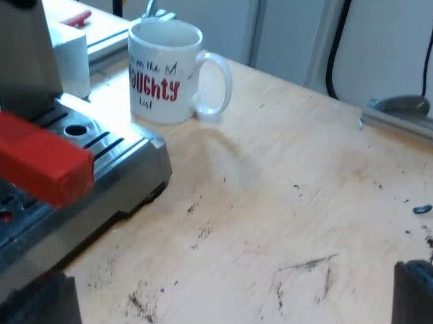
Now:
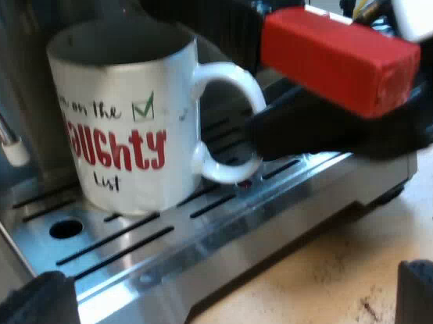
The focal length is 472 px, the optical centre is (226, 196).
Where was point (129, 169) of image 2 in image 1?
out of view
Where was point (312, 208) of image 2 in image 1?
[77, 225]
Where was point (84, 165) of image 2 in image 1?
out of view
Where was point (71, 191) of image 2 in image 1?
out of view
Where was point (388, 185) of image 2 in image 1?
[148, 188]
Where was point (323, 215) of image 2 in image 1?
[90, 228]
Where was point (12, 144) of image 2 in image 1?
out of view
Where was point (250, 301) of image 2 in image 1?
hidden
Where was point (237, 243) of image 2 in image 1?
[3, 277]
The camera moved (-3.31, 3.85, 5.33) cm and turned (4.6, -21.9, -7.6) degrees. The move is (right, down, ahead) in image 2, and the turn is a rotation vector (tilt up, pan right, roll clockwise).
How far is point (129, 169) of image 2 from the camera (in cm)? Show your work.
In image 1: out of view, so can't triangulate
Depth ~ 26.7 cm
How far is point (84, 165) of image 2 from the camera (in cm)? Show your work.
In image 1: out of view, so can't triangulate
Depth ~ 27.5 cm
